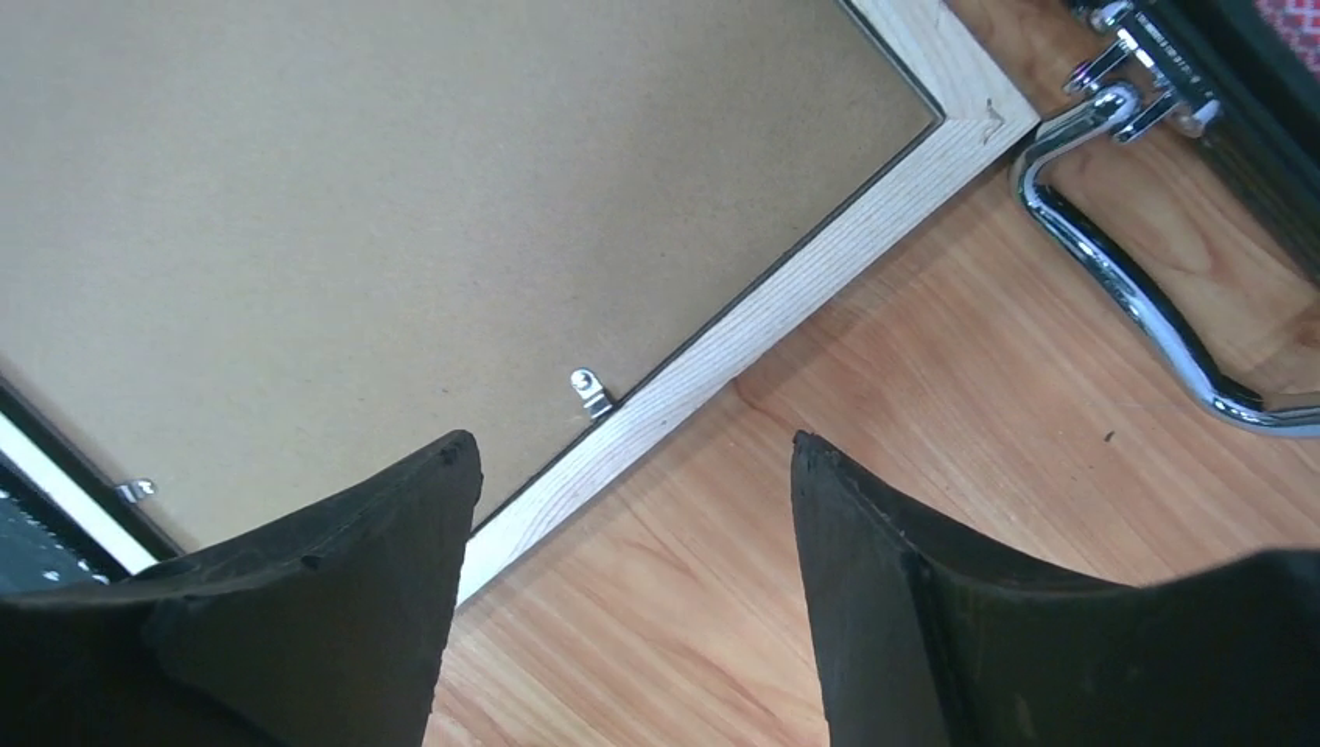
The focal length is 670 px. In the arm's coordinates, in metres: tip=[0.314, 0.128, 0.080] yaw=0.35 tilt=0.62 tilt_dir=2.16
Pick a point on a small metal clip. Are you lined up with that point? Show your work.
Small metal clip: at (589, 391)
Spot straight below the gripper: (670, 374)
Error right in the picture ≈ -0.027 m
Error up in the picture ≈ -0.008 m
Picture right, in the arm's axes = (cos(yaw), sin(yaw)) = (cos(0.35), sin(0.35)) = (0.939, 0.343)
Picture up, in the arm's axes = (-sin(yaw), cos(yaw)) = (-0.343, 0.939)
Move = error right × picture right + error up × picture up = -0.027 × (0.939, 0.343) + (-0.008) × (-0.343, 0.939) = (-0.023, -0.017) m
Target = tip + move = (0.314, 0.128) + (-0.023, -0.017) = (0.291, 0.111) m
Distance to move = √((-0.023)² + (-0.017)²) = 0.029 m
Lined up (within 0.02 m)? 0.029 ≥ 0.02, so no
